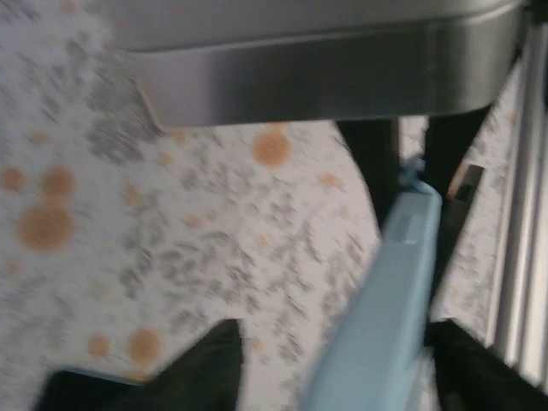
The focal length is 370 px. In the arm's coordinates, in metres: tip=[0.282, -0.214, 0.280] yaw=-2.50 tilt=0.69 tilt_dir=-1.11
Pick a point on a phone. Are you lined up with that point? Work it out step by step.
Phone: at (79, 390)
Going straight down, the gripper lands at: (295, 306)
Gap right in the picture: about -0.180 m
Gap up in the picture: about -0.066 m
Picture right, in the arm's axes = (cos(yaw), sin(yaw)) = (cos(-2.50), sin(-2.50)) = (-0.801, -0.598)
Picture up, in the arm's axes = (-sin(yaw), cos(yaw)) = (0.598, -0.801)
Move = gap right * picture right + gap up * picture up = -0.180 * (-0.801, -0.598) + (-0.066) * (0.598, -0.801) = (0.105, 0.161) m
Target = tip + move = (0.282, -0.214) + (0.105, 0.161) = (0.387, -0.053) m
Distance to move = sqrt(0.105^2 + 0.161^2) = 0.192 m
Lined up (within 0.02 m)? 0.192 >= 0.02, so no
